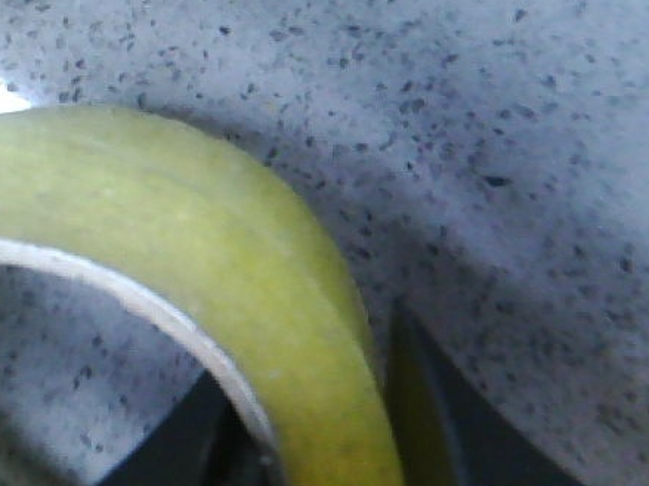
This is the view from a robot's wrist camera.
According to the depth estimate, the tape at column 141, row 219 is 81 millimetres from the camera.
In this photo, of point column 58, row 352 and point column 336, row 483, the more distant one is point column 58, row 352.
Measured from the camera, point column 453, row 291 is 166 millimetres away.
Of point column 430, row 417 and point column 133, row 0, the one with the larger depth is point column 133, row 0.
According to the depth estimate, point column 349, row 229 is 163 millimetres from the camera.
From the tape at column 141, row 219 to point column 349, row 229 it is 86 millimetres.
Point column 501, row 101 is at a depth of 161 millimetres.
